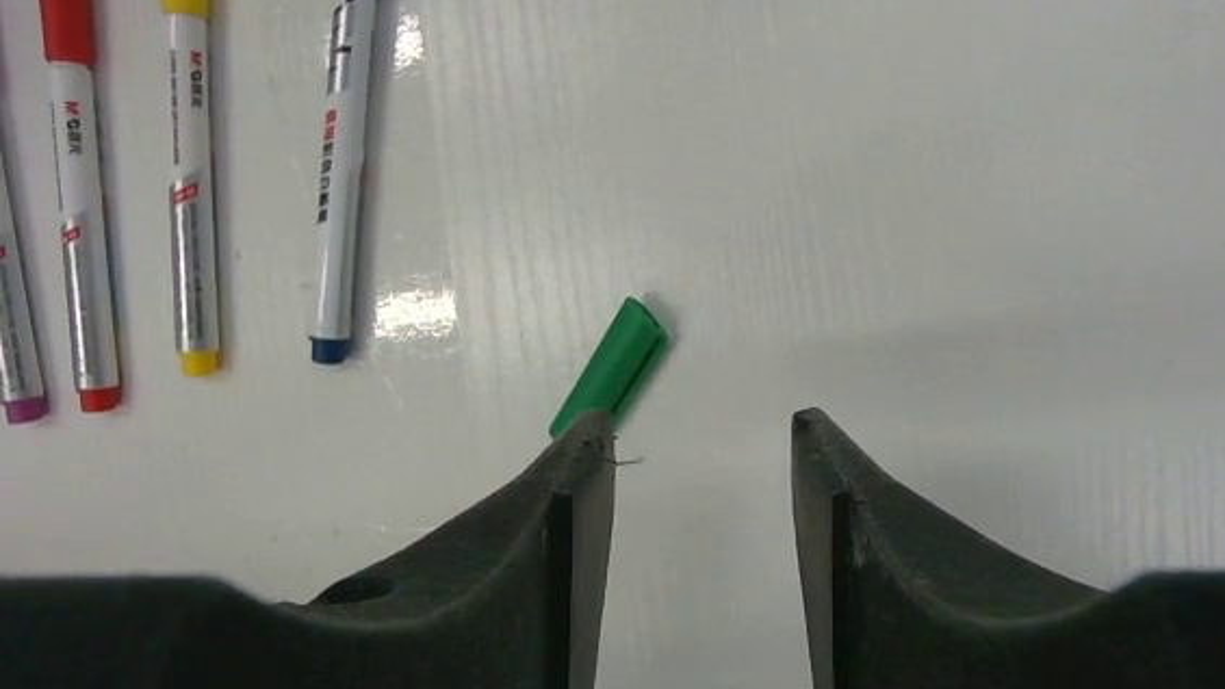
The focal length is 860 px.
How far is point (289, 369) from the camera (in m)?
0.242
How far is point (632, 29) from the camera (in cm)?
21.0
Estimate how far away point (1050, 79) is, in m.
0.191
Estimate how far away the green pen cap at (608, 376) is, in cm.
23.0
